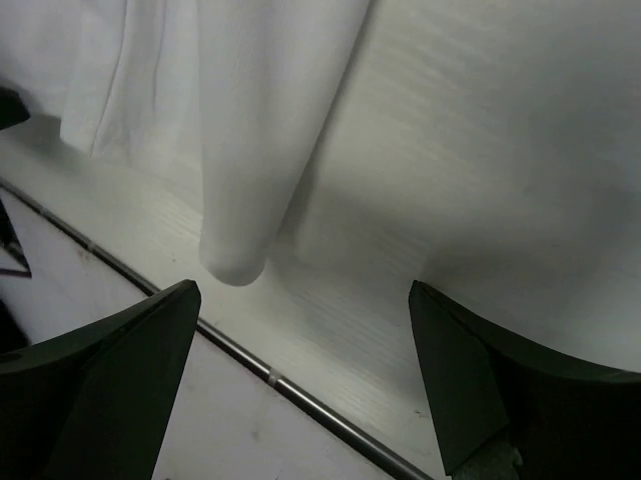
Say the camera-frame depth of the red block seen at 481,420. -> The camera can't see the red block from here.
